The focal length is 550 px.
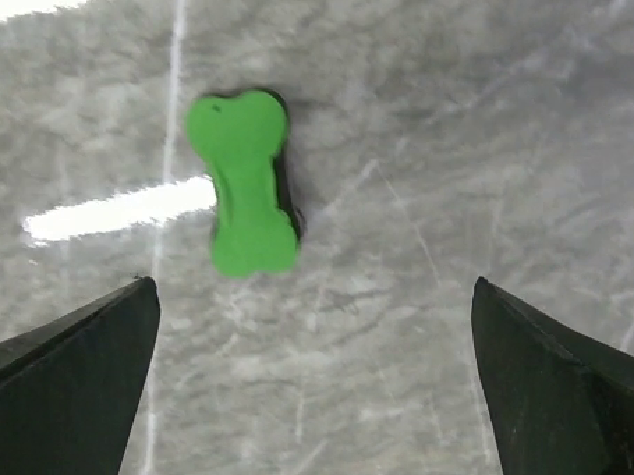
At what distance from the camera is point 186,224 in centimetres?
23.8

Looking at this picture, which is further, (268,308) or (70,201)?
(268,308)

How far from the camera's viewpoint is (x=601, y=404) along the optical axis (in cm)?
7.7

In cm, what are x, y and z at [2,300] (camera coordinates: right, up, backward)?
(-14.4, -2.9, -25.3)

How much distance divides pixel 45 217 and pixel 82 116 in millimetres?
50

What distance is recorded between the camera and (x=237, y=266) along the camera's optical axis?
22.4 centimetres

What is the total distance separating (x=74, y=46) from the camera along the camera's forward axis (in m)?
0.21

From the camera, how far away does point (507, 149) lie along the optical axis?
0.23 metres

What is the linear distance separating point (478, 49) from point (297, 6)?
71mm

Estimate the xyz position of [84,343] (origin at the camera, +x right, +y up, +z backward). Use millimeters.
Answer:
(-45, -21, -108)

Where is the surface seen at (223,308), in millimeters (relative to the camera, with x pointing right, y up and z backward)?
(-43, -33, -256)

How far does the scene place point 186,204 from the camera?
0.768ft

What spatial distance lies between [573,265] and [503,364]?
15.1 cm

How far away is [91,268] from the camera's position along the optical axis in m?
0.25

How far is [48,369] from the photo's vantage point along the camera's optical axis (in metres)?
0.09

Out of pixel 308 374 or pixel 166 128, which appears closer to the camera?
pixel 166 128

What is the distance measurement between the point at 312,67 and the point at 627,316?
19.3 centimetres

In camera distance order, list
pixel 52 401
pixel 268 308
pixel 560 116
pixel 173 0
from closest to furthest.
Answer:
1. pixel 52 401
2. pixel 173 0
3. pixel 560 116
4. pixel 268 308

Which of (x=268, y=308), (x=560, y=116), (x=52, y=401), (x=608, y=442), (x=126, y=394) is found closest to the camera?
(x=608, y=442)

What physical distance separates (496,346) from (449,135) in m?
0.12

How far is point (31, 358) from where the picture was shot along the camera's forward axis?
93 millimetres

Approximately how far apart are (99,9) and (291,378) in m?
0.18
